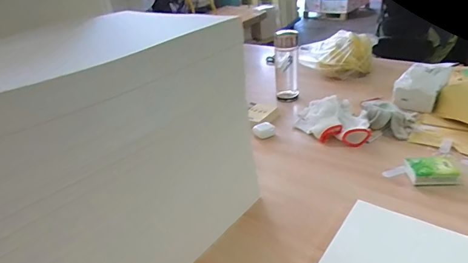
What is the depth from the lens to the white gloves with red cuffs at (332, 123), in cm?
80.9
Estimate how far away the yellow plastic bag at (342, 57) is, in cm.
111.4
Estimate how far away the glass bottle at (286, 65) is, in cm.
94.0
